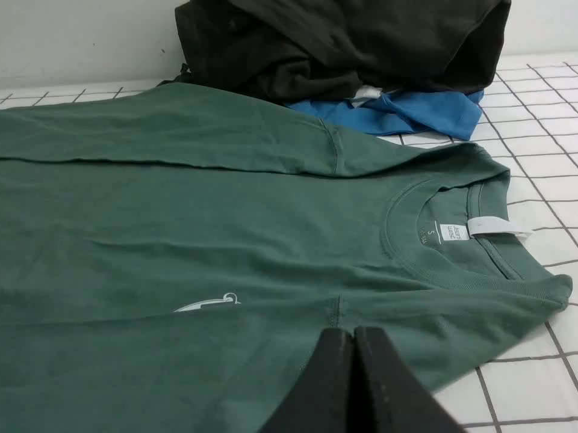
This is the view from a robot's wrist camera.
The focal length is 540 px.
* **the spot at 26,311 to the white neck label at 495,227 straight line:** 33.6 centimeters
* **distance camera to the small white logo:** 36.6 centimeters
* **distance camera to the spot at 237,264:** 39.9 centimeters
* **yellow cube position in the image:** not visible
